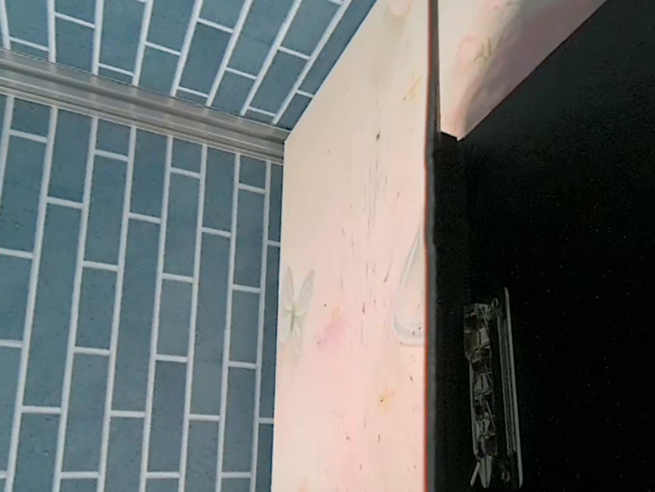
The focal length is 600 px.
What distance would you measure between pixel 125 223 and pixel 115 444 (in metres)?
0.239

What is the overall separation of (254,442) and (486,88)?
0.514 meters

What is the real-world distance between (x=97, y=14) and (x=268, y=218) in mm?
274

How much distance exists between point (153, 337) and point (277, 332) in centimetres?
14.3

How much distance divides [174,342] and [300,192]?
0.732 ft

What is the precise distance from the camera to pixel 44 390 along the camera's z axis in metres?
0.667

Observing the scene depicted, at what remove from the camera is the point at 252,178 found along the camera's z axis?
32.67 inches

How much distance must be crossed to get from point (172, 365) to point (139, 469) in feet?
0.375

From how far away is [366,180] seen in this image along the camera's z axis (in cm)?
52.4

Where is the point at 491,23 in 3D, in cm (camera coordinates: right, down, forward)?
(10.3, -12.4, 37.7)

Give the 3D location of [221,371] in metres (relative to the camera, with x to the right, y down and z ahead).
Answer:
(-0.123, 0.148, 0.740)

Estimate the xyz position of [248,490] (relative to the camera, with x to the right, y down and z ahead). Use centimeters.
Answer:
(-9.1, 27.9, 70.7)

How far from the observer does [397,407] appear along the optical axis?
0.409 m

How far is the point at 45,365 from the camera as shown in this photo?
2.217 feet

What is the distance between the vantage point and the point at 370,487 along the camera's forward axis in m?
0.427

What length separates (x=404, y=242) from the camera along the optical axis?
0.438 meters

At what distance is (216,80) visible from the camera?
2.476 feet

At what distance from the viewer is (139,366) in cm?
70.8
